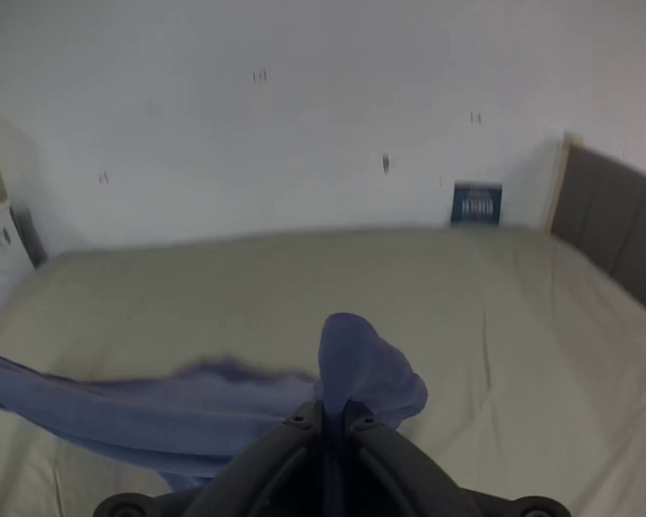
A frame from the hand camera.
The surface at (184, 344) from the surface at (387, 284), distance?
Around 15.8 inches, point to point.

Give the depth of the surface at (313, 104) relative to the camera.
It's 27.8 inches away.

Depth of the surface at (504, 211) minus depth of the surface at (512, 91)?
Something like 7.7 inches.

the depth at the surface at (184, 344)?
About 17.5 inches from the camera.

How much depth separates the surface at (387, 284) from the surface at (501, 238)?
I'd say 5.6 inches.

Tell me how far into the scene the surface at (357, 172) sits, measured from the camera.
31.5 inches from the camera.

